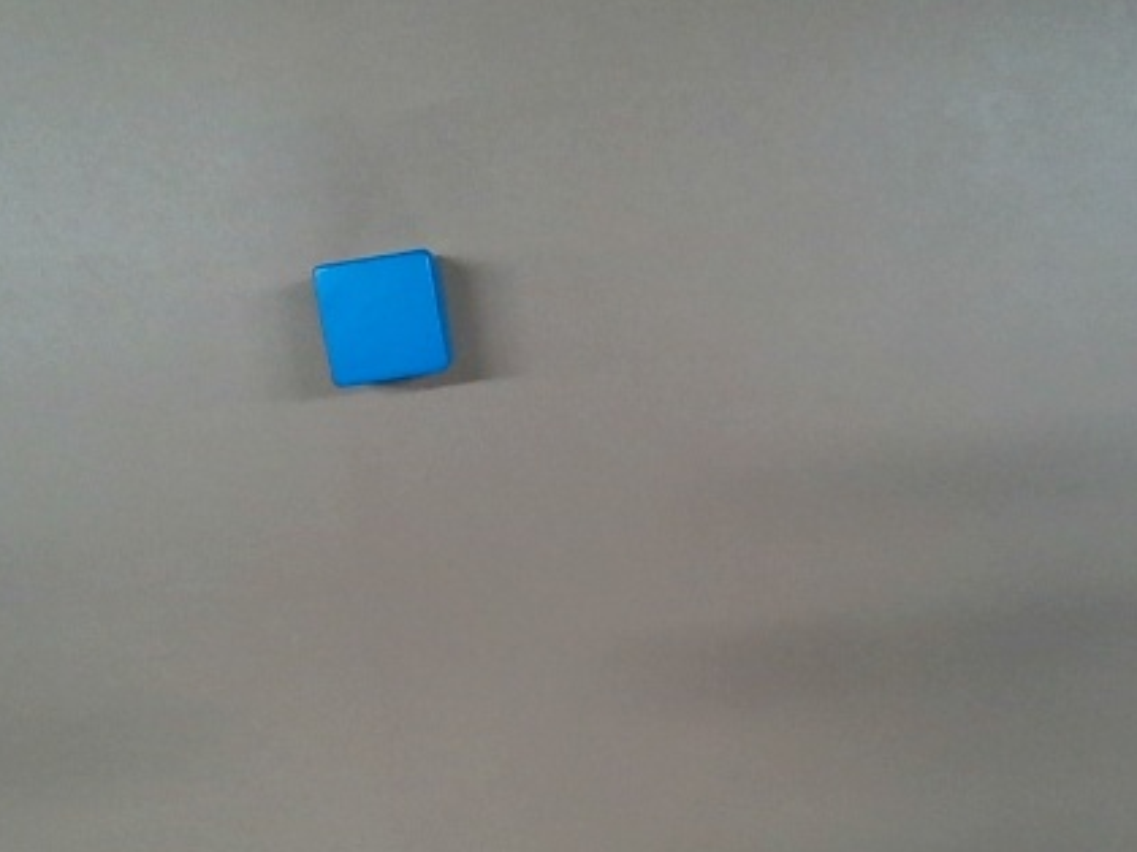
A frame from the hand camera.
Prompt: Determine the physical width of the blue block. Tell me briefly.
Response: About 51 mm, judging by the image.

